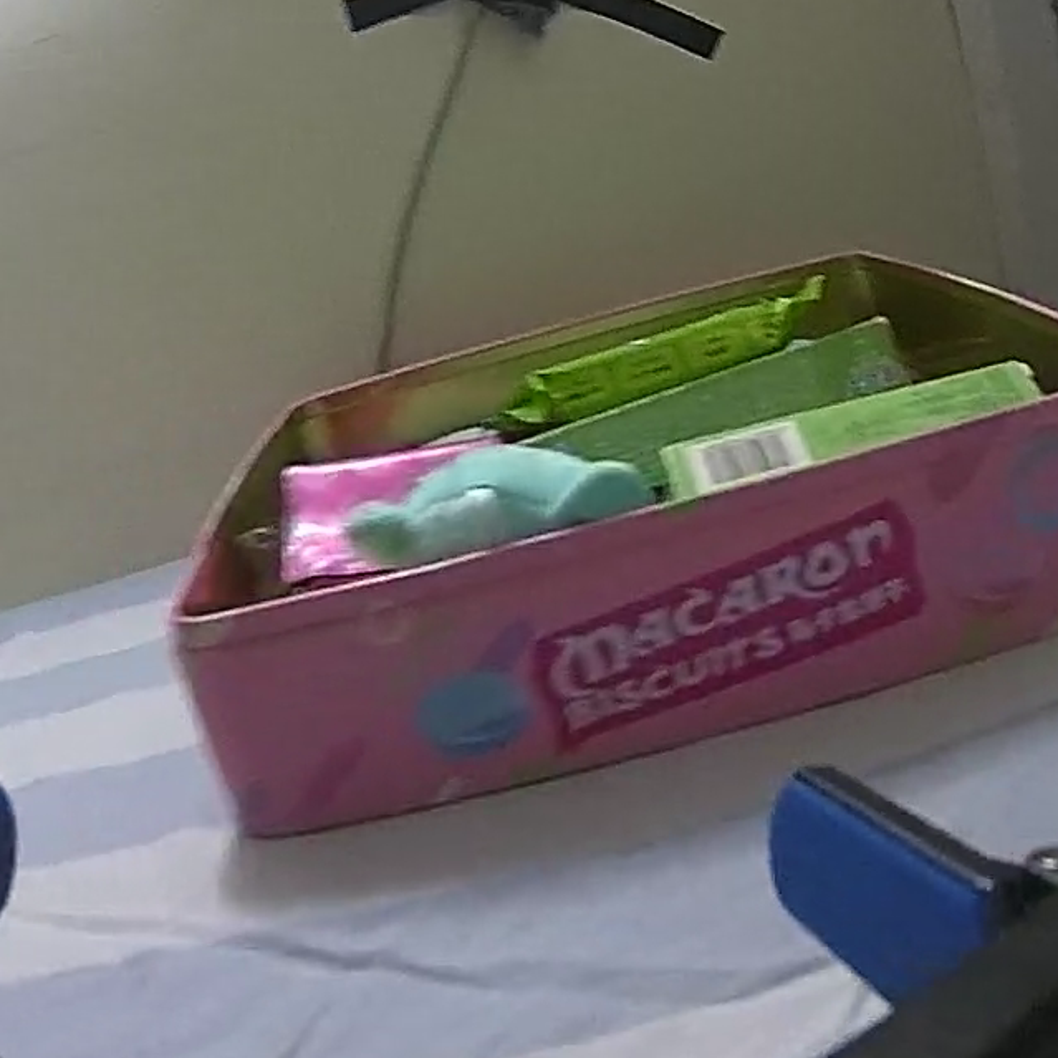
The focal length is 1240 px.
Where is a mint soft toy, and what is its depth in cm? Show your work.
Position in the image: (492, 497)
Opposite edges: (349, 532), (621, 463)
Size in the image = sqrt((621 - 349)**2 + (532 - 463)**2) = 281 px
Real size ~ 8.1 cm
Distance from the camera = focal length * real size / size in the image = 1240 * 8.1 / 281 = 35.7 cm
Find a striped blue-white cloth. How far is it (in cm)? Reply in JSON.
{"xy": [585, 946], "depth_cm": 26.9}
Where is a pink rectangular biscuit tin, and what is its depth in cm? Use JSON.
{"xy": [363, 699], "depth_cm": 33.0}
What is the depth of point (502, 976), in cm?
26.8
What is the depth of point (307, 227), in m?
0.61
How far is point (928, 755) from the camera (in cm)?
29.3
